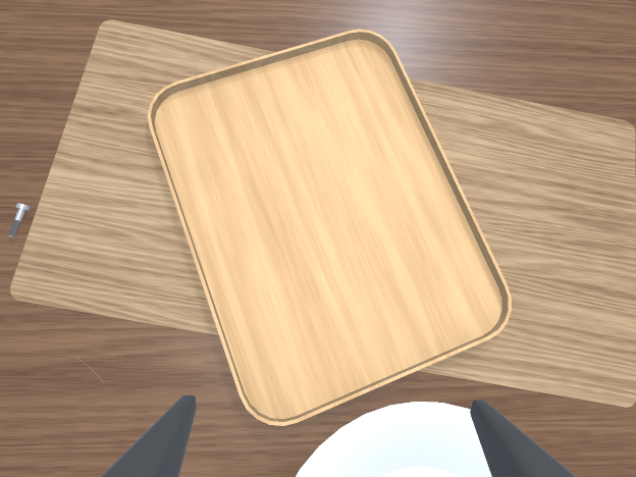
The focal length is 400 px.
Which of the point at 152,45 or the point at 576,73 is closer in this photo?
the point at 152,45

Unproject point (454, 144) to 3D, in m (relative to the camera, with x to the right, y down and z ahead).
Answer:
(0.107, -0.074, 0.313)

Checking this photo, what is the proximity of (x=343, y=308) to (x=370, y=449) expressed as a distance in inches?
3.55

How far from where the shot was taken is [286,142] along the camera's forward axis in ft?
0.98

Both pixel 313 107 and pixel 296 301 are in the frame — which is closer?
pixel 296 301

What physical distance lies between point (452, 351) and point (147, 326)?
207 millimetres

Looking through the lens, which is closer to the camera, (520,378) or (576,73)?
(520,378)

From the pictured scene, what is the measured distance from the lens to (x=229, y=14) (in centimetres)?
32.5

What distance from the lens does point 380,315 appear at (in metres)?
0.28

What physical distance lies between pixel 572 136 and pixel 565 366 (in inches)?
7.10

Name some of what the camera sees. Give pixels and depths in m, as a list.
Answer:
- bolt [18,218]: 0.272 m
- tray [324,223]: 0.288 m

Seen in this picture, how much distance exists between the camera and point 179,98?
0.989 feet

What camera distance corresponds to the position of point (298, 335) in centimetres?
27.0

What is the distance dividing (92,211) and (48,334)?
8.7cm

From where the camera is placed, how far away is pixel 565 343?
28.5 centimetres

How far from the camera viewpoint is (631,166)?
0.32 m

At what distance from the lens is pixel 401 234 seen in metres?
0.29

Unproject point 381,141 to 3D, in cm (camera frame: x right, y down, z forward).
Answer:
(4.9, -7.5, 30.6)
